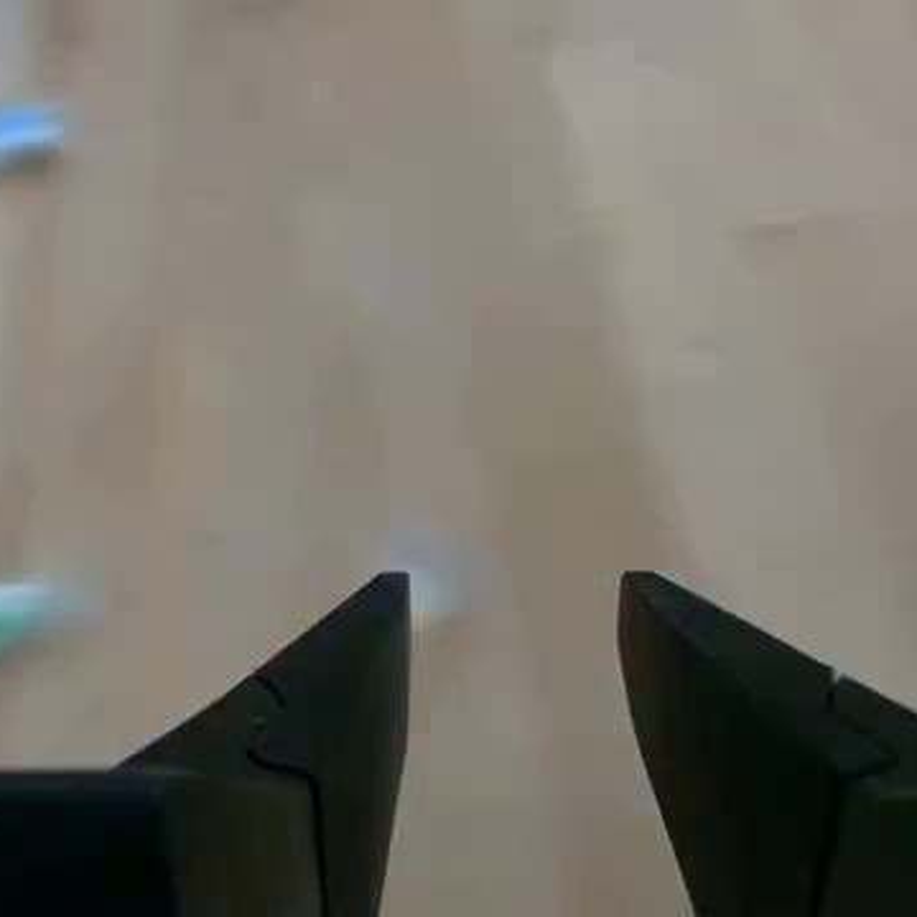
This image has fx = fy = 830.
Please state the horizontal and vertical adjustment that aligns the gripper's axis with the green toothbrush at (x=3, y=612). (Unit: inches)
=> left: 4.9 in, down: 2.2 in
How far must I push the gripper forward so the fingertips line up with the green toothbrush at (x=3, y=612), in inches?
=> 3.6 in
